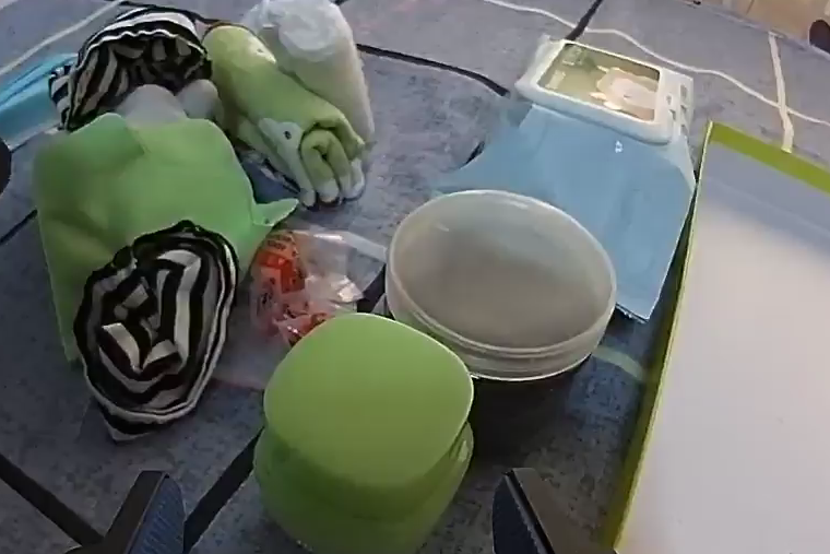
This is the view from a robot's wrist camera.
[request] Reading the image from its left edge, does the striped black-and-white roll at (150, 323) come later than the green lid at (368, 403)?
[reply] no
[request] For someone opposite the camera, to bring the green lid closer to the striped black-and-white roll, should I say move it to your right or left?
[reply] right
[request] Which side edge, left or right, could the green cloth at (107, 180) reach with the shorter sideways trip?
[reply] left
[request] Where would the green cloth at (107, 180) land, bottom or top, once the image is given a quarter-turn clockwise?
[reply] top
